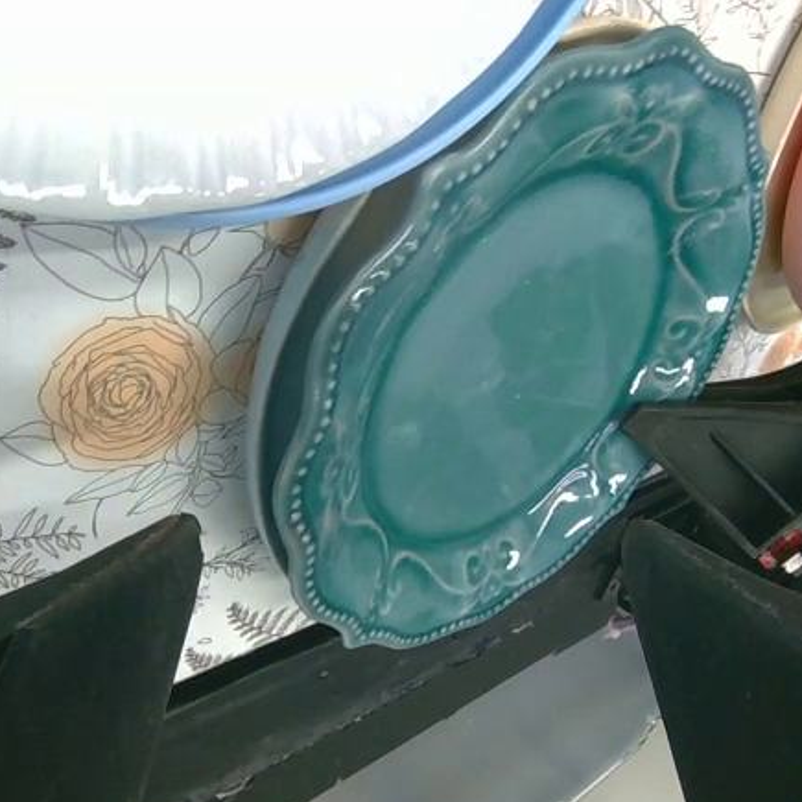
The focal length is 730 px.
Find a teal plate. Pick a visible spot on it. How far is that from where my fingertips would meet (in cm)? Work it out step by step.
Where the fingertips would meet: pixel (410, 535), depth ≈ 14.9 cm
Teal plate: pixel (555, 284), depth ≈ 22.5 cm
Forward = object depth - fingertip depth = 22.5 - 14.9 = 7.6 cm
Right of the fingertips ≈ 4.5 cm
Down from the fingertips ≈ -6.9 cm
Total distance = √(forward² + right² + down²) = √(7.6² + 4.5² + (-6.9)²) = 11.2 cm
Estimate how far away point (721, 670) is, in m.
0.10
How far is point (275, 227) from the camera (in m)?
0.17
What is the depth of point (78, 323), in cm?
14.9
